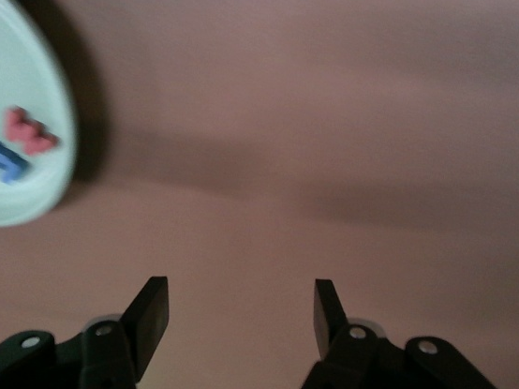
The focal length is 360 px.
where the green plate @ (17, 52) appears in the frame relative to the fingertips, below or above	Above.
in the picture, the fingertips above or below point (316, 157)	Below.
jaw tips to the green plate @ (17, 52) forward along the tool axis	7.7 cm.
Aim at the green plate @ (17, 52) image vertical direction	Up.
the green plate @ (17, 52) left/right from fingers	14.7 cm left.
